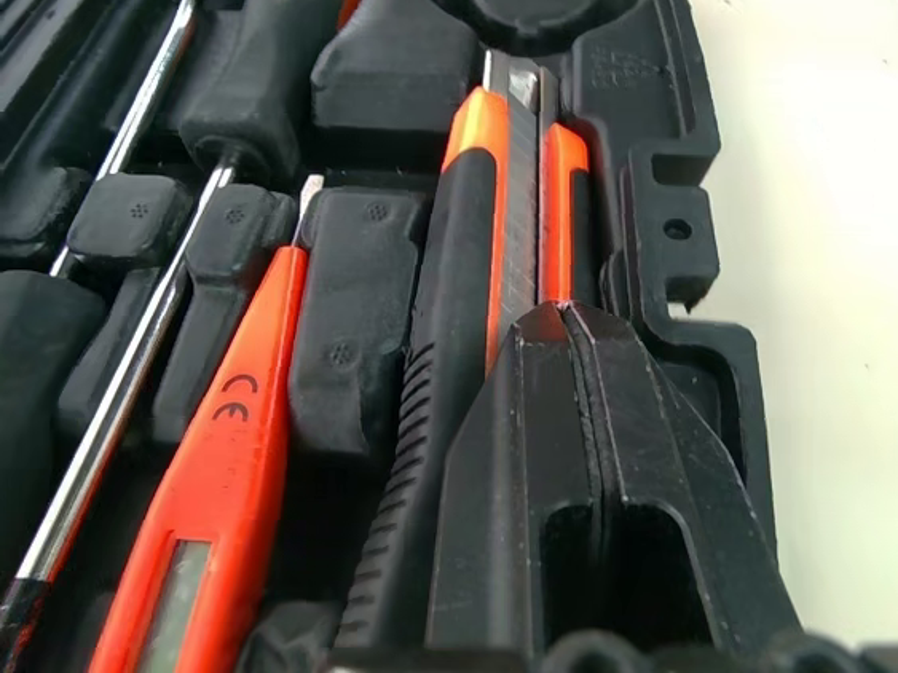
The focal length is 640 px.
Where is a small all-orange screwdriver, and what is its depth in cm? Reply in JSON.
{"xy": [189, 592], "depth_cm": 7.7}
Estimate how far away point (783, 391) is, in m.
0.121
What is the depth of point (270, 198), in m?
0.115
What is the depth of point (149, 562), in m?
0.078
